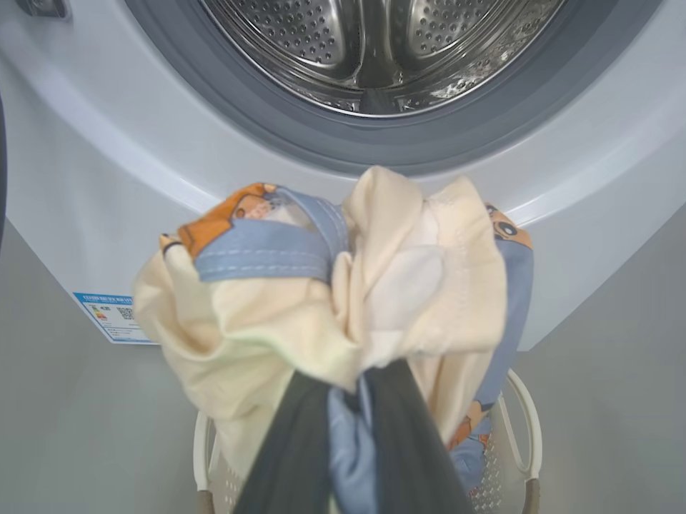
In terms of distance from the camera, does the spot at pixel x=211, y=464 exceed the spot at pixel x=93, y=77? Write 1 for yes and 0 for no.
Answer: 1
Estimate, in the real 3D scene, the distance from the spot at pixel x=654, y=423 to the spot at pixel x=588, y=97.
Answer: ~49.1cm.
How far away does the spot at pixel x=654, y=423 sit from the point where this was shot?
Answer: ~46.2cm.
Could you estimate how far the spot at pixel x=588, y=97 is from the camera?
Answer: ~23.2cm.
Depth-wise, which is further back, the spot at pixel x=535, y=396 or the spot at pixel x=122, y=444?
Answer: The spot at pixel x=535, y=396.
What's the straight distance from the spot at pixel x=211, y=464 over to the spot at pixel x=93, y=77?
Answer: ~28.9cm.
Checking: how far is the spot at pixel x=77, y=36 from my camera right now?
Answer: ~19.2cm.
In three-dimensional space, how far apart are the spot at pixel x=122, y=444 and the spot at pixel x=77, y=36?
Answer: ~41.3cm.
